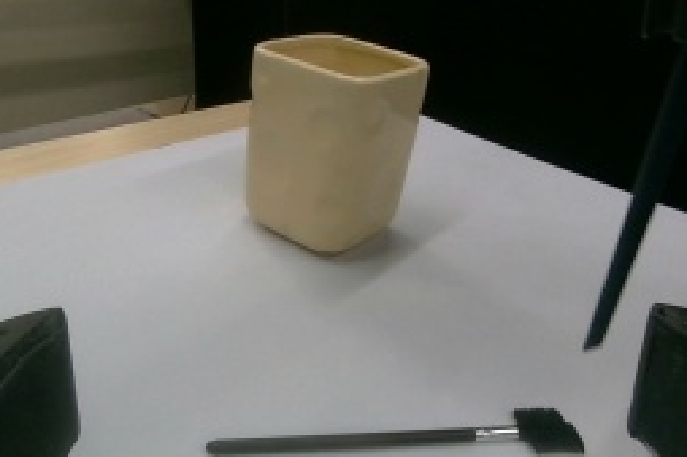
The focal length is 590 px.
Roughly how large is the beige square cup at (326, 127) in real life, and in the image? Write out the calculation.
True size ≈ 13.3 cm
Edges: (301, 243), (346, 40)
Size in pixels = √((346 − 301)² + (243 − 40)²) = 208 px
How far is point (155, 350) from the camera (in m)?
0.277
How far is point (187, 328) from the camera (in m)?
0.292
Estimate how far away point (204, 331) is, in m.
0.292
